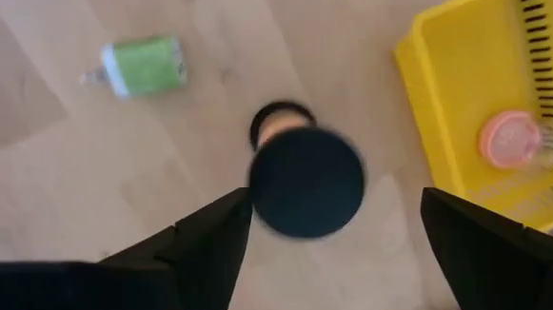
the pink hourglass near (515,138) how wide
Round it. 4 centimeters.
How far from the camera would you say the yellow tray near (477,79) is? Round it. 20 centimeters.
Report the point-to-point distance between the yellow tray near (477,79) and the small hourglass near (306,181). Round it. 17 centimeters.
